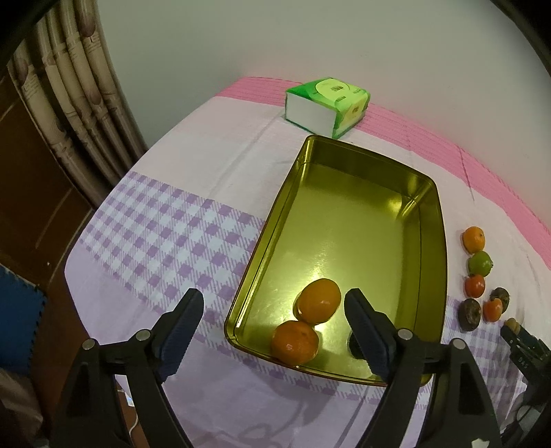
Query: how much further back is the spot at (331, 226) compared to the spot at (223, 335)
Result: 53 millimeters
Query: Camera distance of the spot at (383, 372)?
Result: 60 millimeters
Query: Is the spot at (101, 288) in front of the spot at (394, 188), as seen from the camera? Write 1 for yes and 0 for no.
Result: 1
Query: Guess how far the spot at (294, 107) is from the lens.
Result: 297 millimeters
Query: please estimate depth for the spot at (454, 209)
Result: 250 millimeters
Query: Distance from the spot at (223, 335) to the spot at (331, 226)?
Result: 157 millimeters
